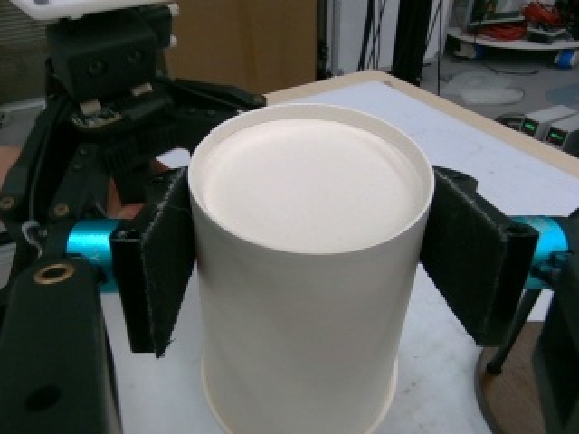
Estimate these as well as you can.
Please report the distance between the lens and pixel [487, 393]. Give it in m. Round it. approximately 0.23 m
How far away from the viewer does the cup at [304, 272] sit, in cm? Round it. approximately 8 cm
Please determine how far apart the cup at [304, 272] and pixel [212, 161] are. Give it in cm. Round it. approximately 4 cm
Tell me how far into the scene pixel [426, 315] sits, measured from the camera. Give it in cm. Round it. approximately 29 cm
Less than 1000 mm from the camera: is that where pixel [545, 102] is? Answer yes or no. no
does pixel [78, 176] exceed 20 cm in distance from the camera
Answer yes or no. no
